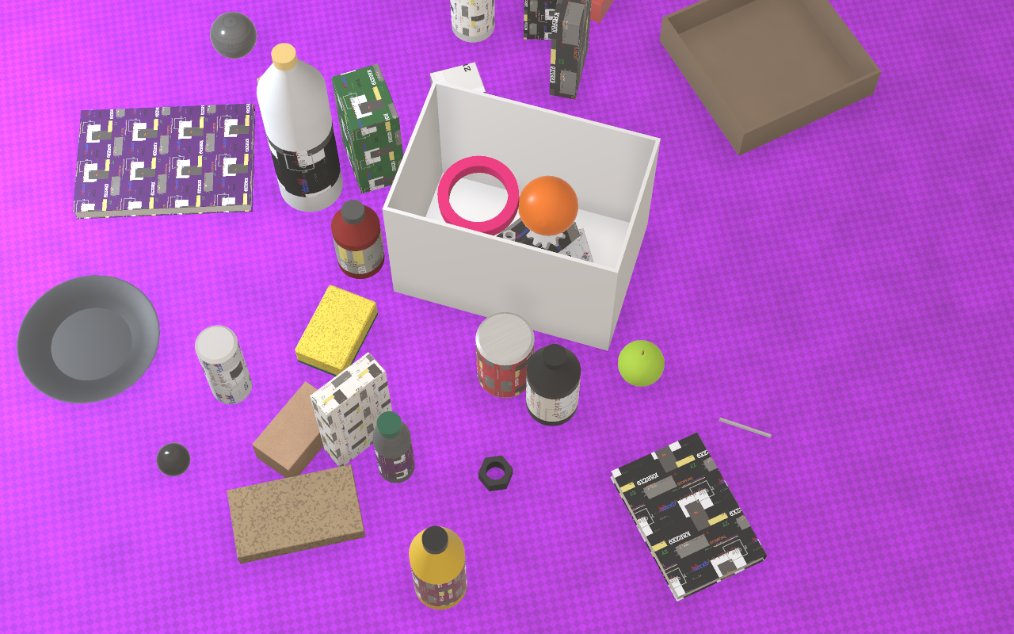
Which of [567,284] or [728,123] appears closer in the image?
[567,284]

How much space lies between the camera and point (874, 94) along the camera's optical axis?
2329 millimetres

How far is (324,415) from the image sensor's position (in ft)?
6.34

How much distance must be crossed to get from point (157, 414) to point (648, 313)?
0.66 meters

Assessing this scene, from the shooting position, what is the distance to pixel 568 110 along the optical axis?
2318 mm

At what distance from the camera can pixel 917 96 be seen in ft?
7.64

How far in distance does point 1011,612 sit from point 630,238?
0.65m

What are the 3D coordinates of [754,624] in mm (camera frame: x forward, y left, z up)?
(1985, -303, -376)

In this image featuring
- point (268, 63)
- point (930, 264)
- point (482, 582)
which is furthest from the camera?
point (268, 63)

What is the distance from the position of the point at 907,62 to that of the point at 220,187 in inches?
39.41

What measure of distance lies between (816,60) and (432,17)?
0.56m

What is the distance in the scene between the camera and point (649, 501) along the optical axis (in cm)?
203.3

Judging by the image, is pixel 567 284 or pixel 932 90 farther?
pixel 932 90

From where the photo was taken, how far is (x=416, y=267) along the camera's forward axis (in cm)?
210.5

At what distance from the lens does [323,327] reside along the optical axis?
6.980 feet

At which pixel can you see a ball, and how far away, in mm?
[233, 35], 2304 mm

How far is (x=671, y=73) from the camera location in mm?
2346

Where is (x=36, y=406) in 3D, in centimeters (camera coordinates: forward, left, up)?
(211.6, 61.4, -11.6)
